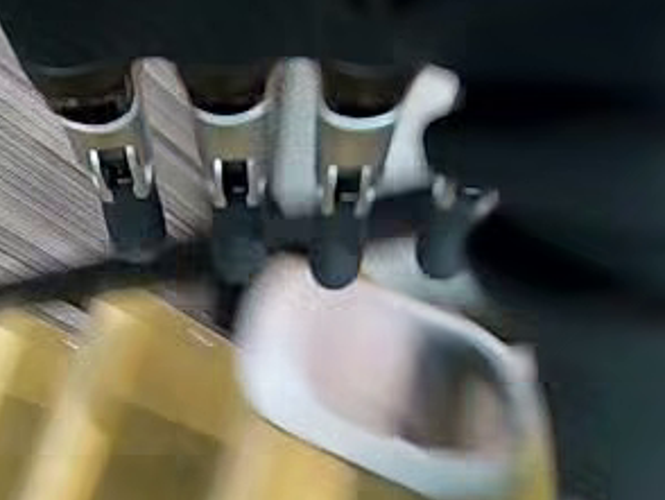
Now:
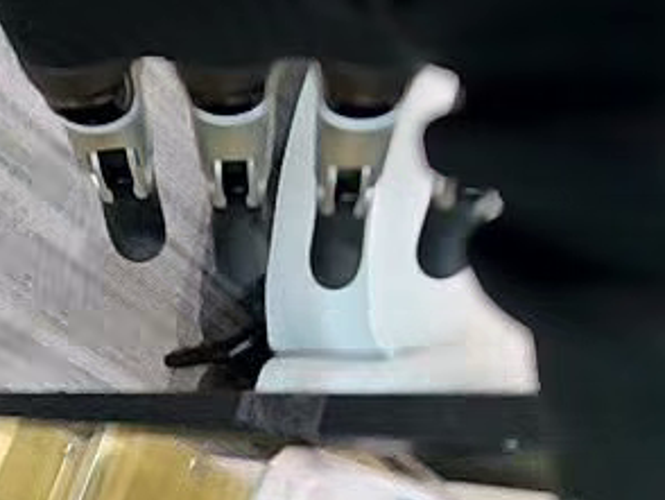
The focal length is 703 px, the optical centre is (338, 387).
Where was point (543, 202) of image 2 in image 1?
on the gripper
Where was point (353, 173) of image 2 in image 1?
on the gripper
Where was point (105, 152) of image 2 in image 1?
on the gripper
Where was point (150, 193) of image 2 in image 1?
on the gripper
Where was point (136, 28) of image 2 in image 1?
on the gripper
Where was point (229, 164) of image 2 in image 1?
on the gripper
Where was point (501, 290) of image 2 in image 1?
on the gripper
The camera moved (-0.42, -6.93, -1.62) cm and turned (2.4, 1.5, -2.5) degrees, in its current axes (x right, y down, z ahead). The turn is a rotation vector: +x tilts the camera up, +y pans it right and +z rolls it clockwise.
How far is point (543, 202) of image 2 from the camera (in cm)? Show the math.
Match in image 1: it moves with the camera, so can't triangulate
Depth ≈ 5.5 cm
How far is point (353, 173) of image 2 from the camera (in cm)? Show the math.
Match in image 1: it moves with the camera, so can't triangulate
Depth ≈ 14.1 cm
